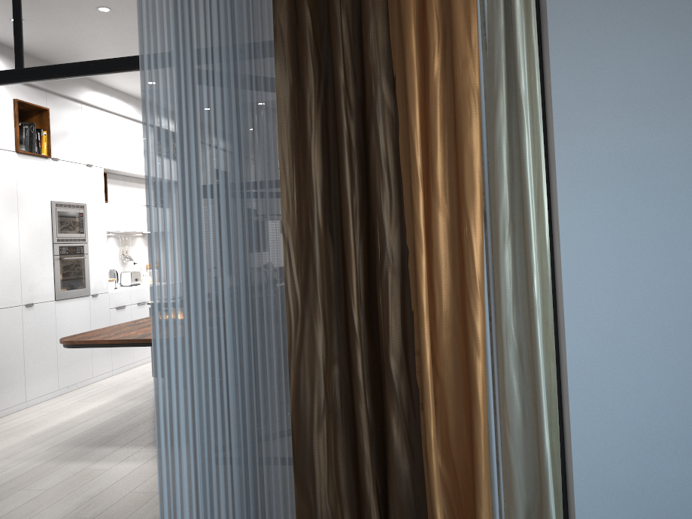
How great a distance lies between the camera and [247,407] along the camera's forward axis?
7.40 feet

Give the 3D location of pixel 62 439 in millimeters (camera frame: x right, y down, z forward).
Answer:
(-2154, 1364, 5158)

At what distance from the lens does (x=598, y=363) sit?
6.81 feet

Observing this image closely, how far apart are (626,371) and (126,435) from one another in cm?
412

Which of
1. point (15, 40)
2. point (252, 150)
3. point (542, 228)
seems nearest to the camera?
point (542, 228)

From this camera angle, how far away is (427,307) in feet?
6.66

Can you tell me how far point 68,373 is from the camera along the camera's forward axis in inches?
273

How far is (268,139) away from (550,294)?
1.04 metres

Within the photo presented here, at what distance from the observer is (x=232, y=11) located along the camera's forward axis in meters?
2.25

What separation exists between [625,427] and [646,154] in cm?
84

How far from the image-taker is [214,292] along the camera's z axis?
2.27 metres

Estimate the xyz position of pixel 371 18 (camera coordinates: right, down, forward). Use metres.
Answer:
(0.08, -0.76, 2.07)

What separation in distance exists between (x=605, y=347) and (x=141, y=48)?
72.6 inches

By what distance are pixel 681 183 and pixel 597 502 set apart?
3.34ft

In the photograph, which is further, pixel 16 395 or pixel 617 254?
pixel 16 395

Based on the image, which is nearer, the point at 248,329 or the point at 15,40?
the point at 248,329

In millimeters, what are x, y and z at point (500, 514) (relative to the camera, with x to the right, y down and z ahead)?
(480, 789, 2097)

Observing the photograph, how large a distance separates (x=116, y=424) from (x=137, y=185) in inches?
164

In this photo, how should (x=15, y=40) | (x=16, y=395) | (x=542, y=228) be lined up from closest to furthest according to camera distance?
(x=542, y=228) → (x=15, y=40) → (x=16, y=395)

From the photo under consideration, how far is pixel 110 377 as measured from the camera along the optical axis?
25.0 ft

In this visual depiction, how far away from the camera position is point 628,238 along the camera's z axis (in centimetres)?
205

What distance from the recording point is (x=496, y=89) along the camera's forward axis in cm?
203
